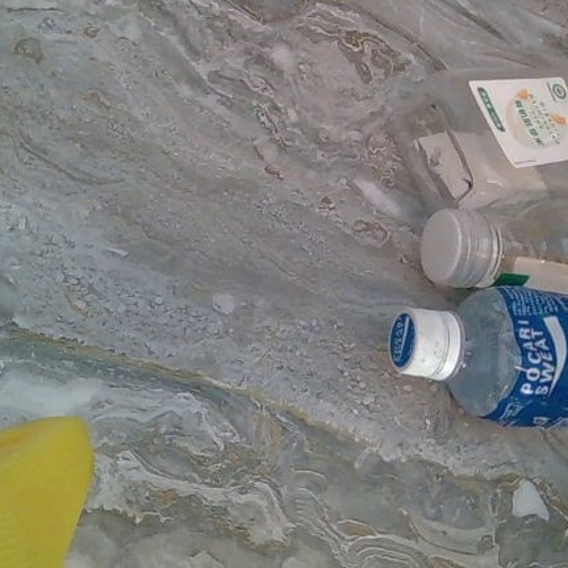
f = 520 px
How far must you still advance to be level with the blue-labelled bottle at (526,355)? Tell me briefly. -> Estimated 0.110 metres.
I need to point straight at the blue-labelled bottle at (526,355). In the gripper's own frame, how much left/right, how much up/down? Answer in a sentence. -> Shift 0.078 metres right and 0.061 metres down.
